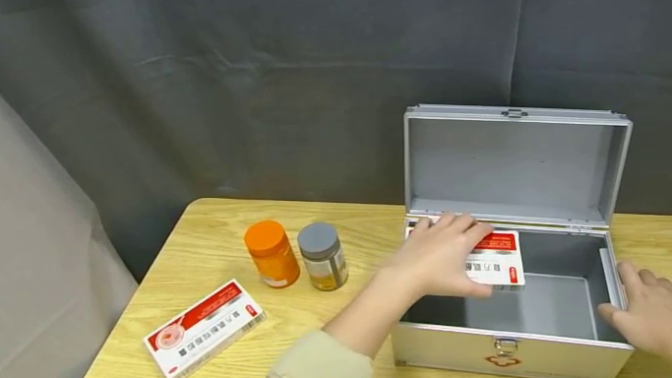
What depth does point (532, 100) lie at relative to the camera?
59.9 cm

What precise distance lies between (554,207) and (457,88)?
8.33 inches

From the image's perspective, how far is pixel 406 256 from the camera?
0.48 meters

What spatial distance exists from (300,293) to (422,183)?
0.24 metres

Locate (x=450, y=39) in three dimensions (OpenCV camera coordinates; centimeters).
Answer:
(13.2, -19.0, 52.7)

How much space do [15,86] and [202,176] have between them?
30.1cm

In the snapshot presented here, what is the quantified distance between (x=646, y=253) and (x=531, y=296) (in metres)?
0.19

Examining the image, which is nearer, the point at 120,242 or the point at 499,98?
the point at 499,98

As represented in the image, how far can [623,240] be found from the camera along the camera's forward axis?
0.67m

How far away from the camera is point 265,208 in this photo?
0.85 m

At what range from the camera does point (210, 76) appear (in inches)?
26.50

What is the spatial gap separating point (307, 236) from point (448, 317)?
8.61 inches

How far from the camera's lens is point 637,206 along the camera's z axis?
2.257ft

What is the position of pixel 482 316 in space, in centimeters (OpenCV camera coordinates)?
(19.1, 18.3, 62.8)

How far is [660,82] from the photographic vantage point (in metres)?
0.53

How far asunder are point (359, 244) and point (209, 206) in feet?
0.93

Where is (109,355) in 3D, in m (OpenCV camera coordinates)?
(-0.284, 0.232, 0.700)

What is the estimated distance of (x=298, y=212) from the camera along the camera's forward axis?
82.3 cm

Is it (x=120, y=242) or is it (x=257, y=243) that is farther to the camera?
(x=120, y=242)

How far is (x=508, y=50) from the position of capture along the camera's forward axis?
1.673 ft
